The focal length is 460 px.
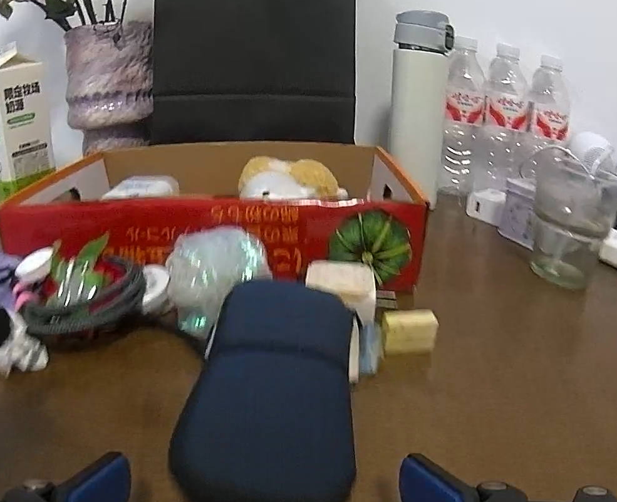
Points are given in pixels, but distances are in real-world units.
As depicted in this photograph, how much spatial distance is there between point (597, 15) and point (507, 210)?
385 mm

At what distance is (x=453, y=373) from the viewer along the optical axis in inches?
9.92

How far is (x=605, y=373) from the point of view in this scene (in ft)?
0.847

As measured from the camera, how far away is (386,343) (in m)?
0.261

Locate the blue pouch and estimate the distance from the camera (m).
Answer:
(268, 398), 0.176 m

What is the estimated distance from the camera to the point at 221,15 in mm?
511

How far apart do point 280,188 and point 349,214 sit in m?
0.125

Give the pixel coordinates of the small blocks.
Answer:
(409, 328)

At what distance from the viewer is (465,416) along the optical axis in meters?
0.218

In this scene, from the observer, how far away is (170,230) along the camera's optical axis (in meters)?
0.313

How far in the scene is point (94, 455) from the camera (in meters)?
0.180

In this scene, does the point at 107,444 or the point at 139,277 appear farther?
the point at 139,277

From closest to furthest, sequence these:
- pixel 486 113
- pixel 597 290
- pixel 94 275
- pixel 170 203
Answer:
pixel 94 275, pixel 170 203, pixel 597 290, pixel 486 113

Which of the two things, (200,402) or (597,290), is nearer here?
(200,402)

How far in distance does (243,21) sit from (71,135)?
35.7cm

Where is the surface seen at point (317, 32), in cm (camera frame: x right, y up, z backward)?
(1.5, 25.7, -50.4)

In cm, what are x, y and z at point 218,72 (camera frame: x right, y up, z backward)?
(-10.3, 22.3, -53.6)

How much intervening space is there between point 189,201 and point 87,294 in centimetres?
9.3

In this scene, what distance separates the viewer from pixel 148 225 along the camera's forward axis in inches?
12.30
